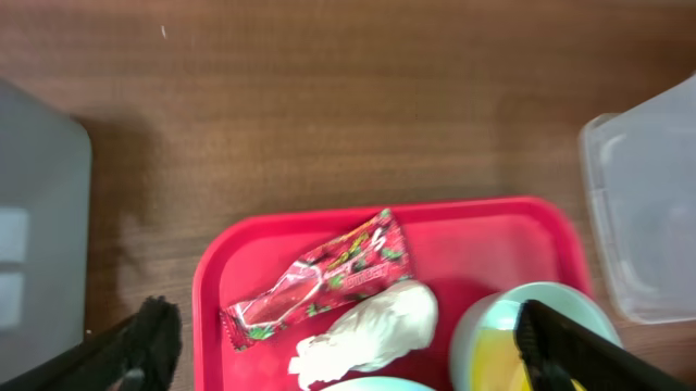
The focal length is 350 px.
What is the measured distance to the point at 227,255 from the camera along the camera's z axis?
0.785 feet

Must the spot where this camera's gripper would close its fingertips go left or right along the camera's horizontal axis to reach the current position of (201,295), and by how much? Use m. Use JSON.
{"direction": "left", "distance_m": 0.092}

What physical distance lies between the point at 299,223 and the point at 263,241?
0.094ft

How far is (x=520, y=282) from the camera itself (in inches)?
11.30

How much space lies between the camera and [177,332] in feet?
0.316

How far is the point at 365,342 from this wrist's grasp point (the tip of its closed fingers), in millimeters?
145

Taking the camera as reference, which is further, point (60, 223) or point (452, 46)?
point (452, 46)

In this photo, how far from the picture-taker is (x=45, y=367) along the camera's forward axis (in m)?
0.061

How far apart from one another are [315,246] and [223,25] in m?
0.189

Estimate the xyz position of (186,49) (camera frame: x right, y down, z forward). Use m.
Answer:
(-0.124, -0.113, 0.268)

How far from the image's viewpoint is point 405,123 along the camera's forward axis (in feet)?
0.967

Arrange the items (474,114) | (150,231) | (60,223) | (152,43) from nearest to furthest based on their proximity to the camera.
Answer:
(60,223), (150,231), (152,43), (474,114)

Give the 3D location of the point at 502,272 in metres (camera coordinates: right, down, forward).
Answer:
(0.125, 0.061, 0.285)

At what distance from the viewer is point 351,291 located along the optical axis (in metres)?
0.246

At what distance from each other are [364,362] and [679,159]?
369 millimetres

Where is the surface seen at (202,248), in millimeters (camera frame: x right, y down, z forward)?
(-101, 36, 244)

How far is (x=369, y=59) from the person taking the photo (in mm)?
299

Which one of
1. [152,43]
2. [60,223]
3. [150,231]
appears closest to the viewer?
[60,223]

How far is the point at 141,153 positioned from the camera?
0.812 feet

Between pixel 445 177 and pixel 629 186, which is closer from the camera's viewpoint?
pixel 445 177

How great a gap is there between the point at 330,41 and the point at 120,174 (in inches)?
7.48

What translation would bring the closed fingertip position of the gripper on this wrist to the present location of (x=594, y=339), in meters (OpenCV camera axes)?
(0.050, -0.005, -0.026)

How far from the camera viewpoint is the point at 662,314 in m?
0.311

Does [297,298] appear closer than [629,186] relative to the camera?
Yes

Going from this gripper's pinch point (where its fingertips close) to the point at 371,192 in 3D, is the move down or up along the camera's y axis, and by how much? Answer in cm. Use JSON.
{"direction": "up", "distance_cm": 3.7}

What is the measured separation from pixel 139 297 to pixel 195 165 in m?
0.095

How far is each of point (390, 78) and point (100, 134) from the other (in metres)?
0.224
